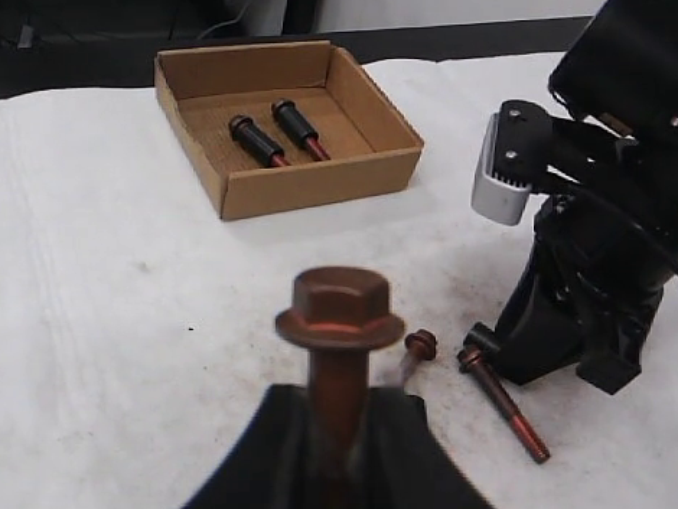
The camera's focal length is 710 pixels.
<question>How far away does the bolt at pixel (341, 319) sit from the point where this was shot?
1) 0.105 m
2) 0.204 m</question>
<answer>1</answer>
<question>Tell me the distance between the bolt at pixel (341, 319) and point (557, 472).
1) 0.165 m
2) 0.331 m</question>
<answer>2</answer>
<question>Estimate how far from the lens point (359, 182) is.
1) 0.267 m
2) 0.511 m</question>
<answer>2</answer>
<question>Which is the more faraway one, point (271, 189) or point (460, 430)?
1) point (460, 430)
2) point (271, 189)</question>
<answer>2</answer>
<question>From this vantage point, how far off is point (302, 479)?
1) 0.100 m
2) 0.177 m</question>
<answer>1</answer>
<question>Farther one, point (557, 472) or point (320, 2)?
1) point (557, 472)
2) point (320, 2)</question>
<answer>2</answer>
<question>Find the depth of point (253, 333).
1) 0.202 m
2) 0.098 m
3) 0.415 m</question>
<answer>3</answer>
<question>how far away is point (460, 430) from point (271, 189)
1) 0.112 m
2) 0.195 m
3) 0.064 m</question>
<answer>2</answer>
